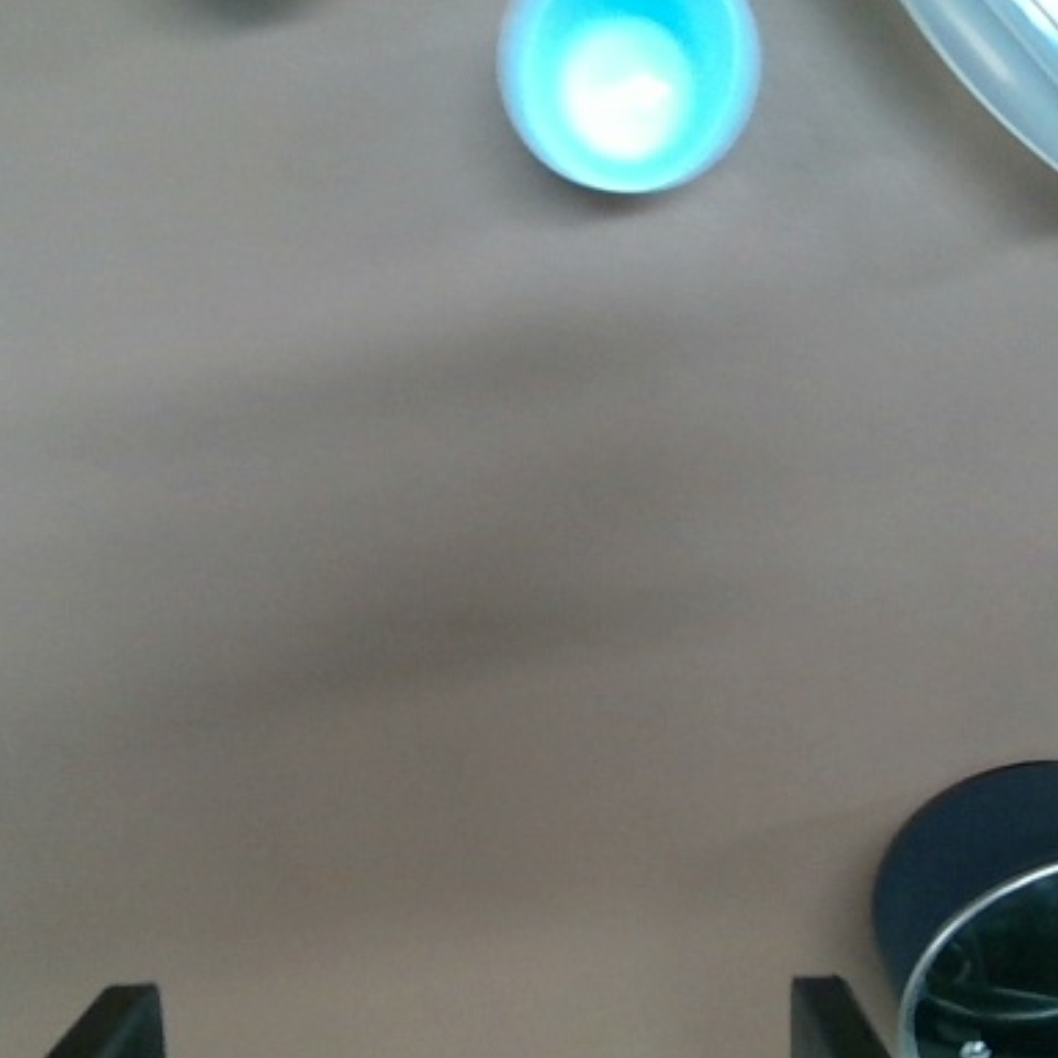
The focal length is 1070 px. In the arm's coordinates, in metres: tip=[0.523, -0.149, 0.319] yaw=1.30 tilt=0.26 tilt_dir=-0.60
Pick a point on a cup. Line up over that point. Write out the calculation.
Cup: at (629, 56)
Going straight down, the gripper lands at: (582, 479)
Error right in the image ≈ 0.019 m
Error up in the image ≈ 0.167 m
Image right, in the arm's axes = (cos(yaw), sin(yaw)) = (cos(1.30), sin(1.30)) = (0.267, 0.964)
Image up, in the arm's axes = (-sin(yaw), cos(yaw)) = (-0.964, 0.267)
Move = error right × image right + error up × image up = 0.019 × (0.267, 0.964) + 0.167 × (-0.964, 0.267) = (-0.156, 0.063) m
Target = tip + move = (0.523, -0.149) + (-0.156, 0.063) = (0.367, -0.086) m
Distance to move = √((-0.156)² + 0.063²) = 0.168 m
Lined up to begin with (within 0.02 m)? 0.168 ≥ 0.02, so no
